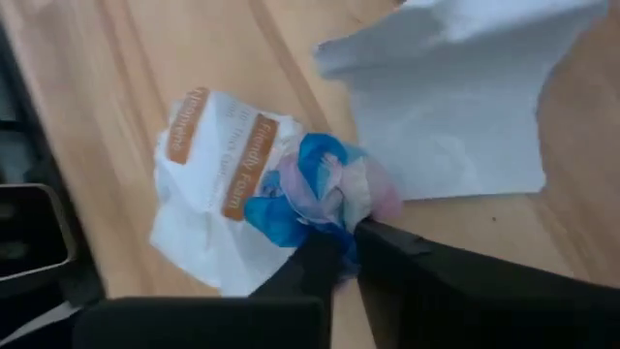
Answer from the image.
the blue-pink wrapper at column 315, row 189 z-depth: 0.10 m
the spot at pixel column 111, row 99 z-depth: 0.16 m
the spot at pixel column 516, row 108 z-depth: 0.11 m
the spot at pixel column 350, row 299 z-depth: 0.12 m
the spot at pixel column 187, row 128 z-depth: 0.12 m
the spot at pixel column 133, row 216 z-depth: 0.15 m
